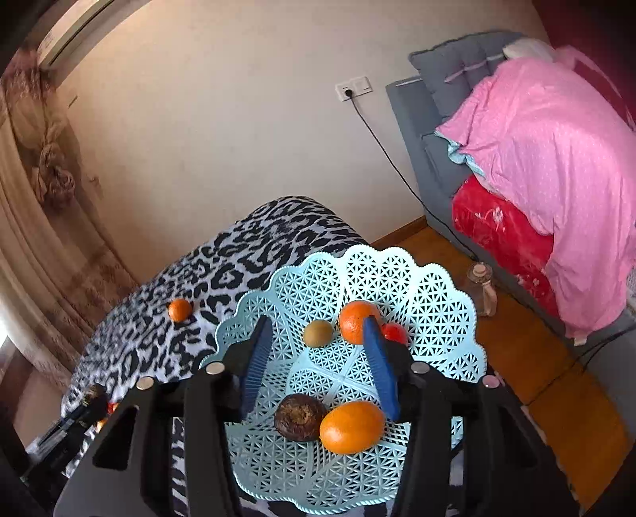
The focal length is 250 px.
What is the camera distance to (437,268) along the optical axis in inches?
6.63

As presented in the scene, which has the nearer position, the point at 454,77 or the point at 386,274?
the point at 386,274

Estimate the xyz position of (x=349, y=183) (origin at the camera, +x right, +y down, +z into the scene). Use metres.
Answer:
(0.177, -0.394, 1.192)

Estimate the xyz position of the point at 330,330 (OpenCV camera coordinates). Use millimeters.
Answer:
(14, 63, 215)

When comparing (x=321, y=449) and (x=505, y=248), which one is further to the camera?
(x=505, y=248)

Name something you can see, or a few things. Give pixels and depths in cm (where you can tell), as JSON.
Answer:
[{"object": "pink blanket", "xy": [556, 159]}, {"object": "brown fruit", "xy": [299, 418], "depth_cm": 15.3}, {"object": "bottle", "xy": [483, 288], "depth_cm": 76.0}, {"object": "light blue lattice basket", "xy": [437, 302], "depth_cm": 16.9}, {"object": "tomato", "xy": [394, 333], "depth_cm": 17.5}, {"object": "greenish-tan fruit", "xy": [317, 333], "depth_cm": 21.1}]

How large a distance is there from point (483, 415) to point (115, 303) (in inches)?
55.95

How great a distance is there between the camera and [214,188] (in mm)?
1074

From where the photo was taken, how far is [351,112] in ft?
3.368

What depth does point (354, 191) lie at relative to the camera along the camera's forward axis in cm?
121.6

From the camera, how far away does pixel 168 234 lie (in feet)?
3.679

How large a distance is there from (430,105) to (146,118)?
138.6 centimetres

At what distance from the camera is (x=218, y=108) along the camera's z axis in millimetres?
899

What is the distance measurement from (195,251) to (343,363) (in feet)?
1.558

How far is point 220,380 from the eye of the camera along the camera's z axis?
0.237 feet

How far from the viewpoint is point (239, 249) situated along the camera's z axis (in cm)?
45.2

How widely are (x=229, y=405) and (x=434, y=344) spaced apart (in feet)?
0.503

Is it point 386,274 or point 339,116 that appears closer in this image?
point 386,274
